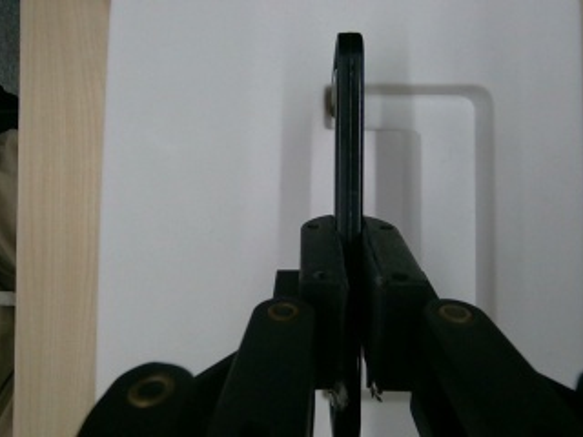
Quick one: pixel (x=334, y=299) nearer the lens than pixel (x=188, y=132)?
yes
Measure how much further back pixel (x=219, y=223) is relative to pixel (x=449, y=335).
approx. 21.3 cm
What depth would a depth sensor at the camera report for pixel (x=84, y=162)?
approx. 29.9 cm
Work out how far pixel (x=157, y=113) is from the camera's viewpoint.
approx. 28.3 cm
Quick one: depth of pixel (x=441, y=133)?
approx. 27.3 cm
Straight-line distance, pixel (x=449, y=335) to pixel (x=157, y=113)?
approx. 26.6 cm
